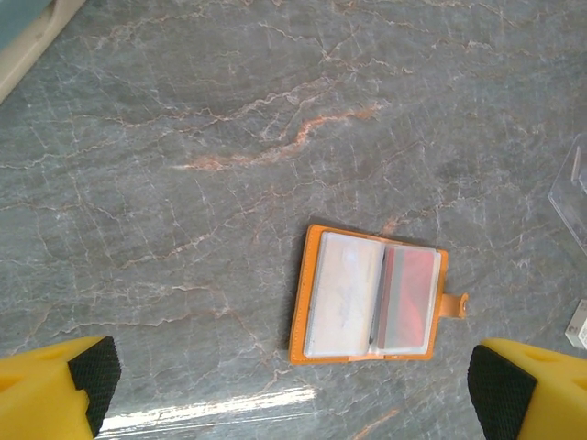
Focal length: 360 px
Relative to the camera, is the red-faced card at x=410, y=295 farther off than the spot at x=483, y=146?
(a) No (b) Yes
a
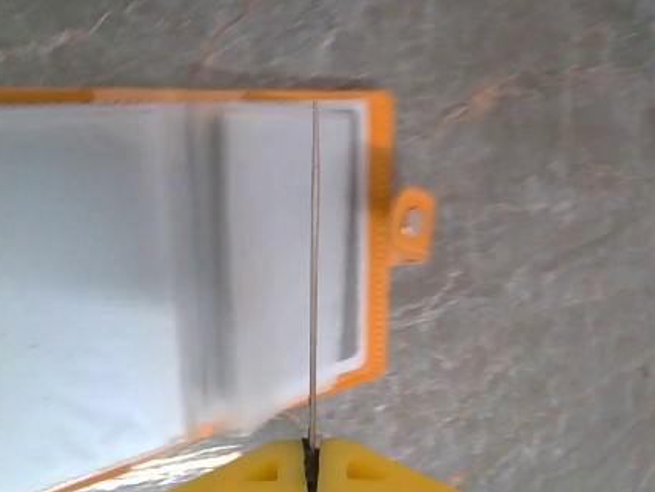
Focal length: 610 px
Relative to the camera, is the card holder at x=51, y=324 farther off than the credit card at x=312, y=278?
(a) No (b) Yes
a
